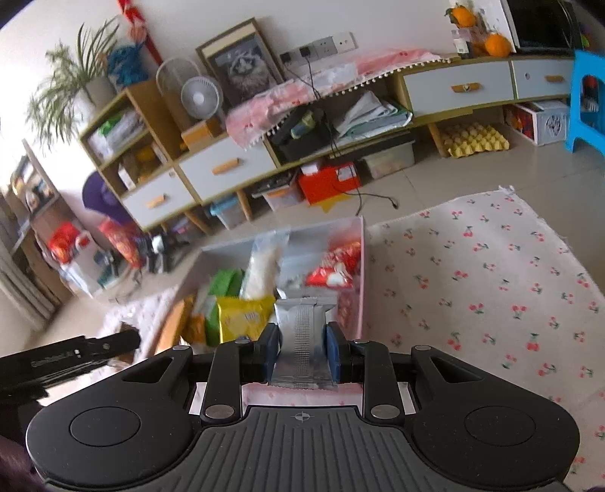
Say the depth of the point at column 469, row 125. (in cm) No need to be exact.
105

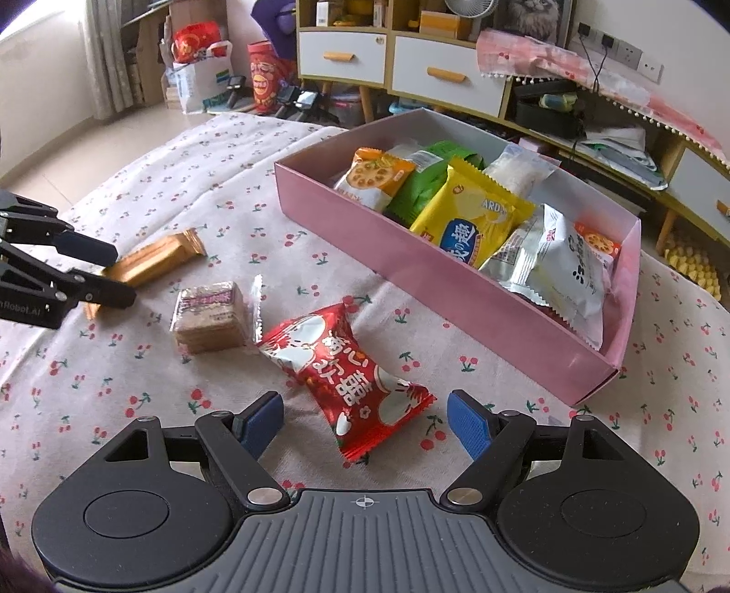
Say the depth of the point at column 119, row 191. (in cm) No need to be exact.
30

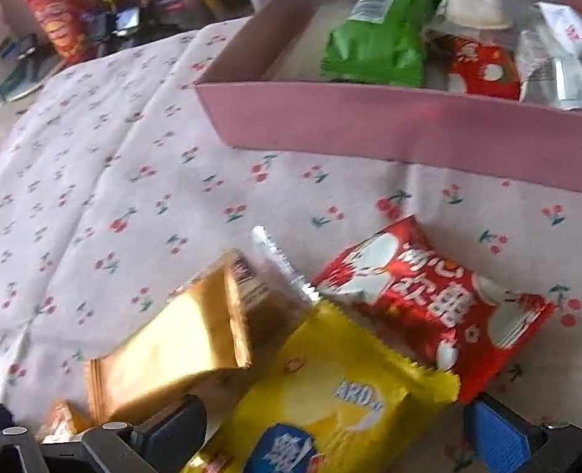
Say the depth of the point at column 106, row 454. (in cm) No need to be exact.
8

